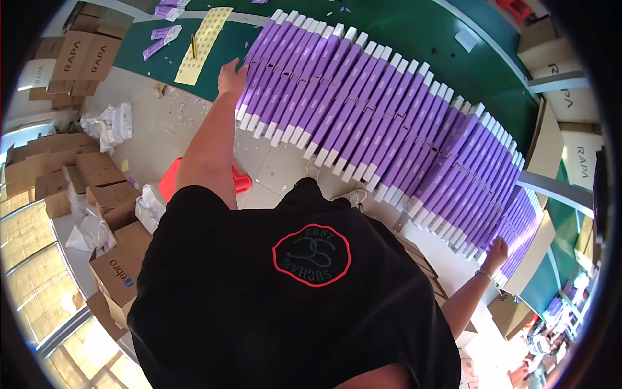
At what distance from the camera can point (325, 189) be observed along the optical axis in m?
1.276

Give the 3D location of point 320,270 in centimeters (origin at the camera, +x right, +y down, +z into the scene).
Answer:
(1.6, 7.1, 18.1)

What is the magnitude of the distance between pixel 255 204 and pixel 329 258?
123.9 centimetres

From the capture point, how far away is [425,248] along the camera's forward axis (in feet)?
4.236

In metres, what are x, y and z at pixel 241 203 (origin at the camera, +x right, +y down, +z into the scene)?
(-0.438, 0.051, 1.388)

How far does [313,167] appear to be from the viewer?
48.53 inches

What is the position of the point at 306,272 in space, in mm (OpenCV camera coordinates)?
(3, 71, 175)

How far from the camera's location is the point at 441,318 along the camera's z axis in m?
0.220

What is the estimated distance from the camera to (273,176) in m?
1.341

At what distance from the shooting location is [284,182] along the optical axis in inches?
52.31

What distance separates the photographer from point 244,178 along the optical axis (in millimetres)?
1334

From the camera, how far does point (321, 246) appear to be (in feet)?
0.681

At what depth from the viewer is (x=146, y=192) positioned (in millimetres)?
1369
